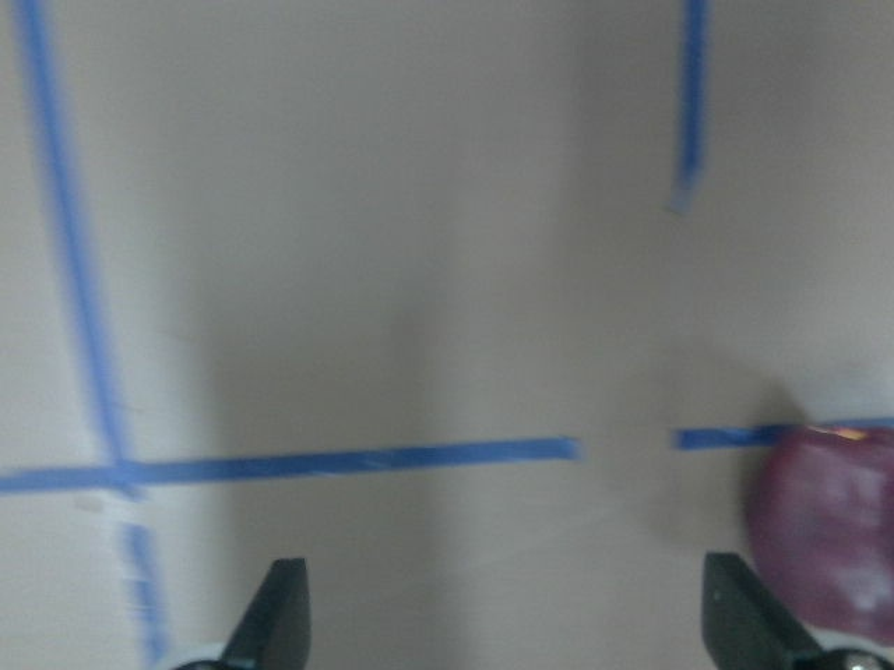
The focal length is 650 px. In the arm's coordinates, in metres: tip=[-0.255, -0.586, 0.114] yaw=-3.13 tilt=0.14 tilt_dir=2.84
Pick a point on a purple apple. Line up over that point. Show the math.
Purple apple: at (802, 482)
Where the gripper would land: (443, 426)
Error right in the image: about 0.164 m
Error up in the image: about -0.034 m
Image right, in the arm's axes = (cos(yaw), sin(yaw)) = (cos(-3.13), sin(-3.13)) = (-1.000, -0.012)
Image up, in the arm's axes = (-sin(yaw), cos(yaw)) = (0.012, -1.000)
Move = error right * image right + error up * image up = 0.164 * (-1.000, -0.012) + (-0.034) * (0.012, -1.000) = (-0.164, 0.032) m
Target = tip + move = (-0.255, -0.586) + (-0.164, 0.032) = (-0.419, -0.554) m
Distance to move = sqrt((-0.164)^2 + 0.032^2) = 0.167 m
Lined up before the move (within 0.02 m)? 0.167 >= 0.02, so no
